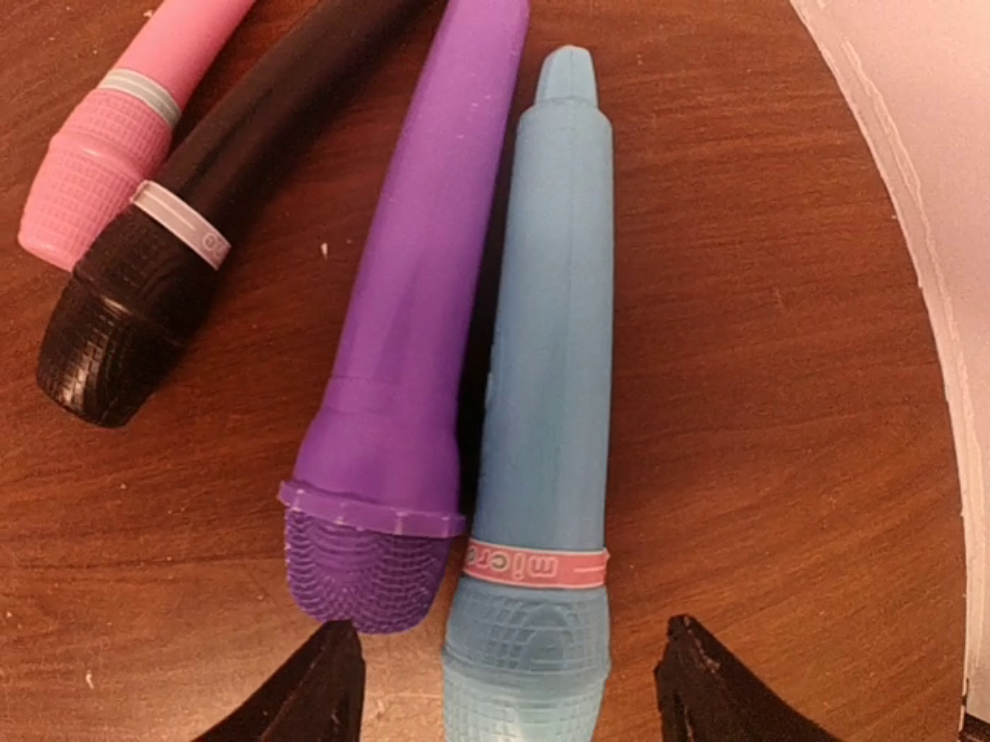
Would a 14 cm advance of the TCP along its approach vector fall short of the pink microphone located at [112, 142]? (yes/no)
No.

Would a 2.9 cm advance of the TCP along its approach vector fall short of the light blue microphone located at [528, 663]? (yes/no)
No.

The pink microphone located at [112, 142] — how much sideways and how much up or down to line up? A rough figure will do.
Left: 13 cm and up: 10 cm.

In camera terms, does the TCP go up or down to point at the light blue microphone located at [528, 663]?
Down.

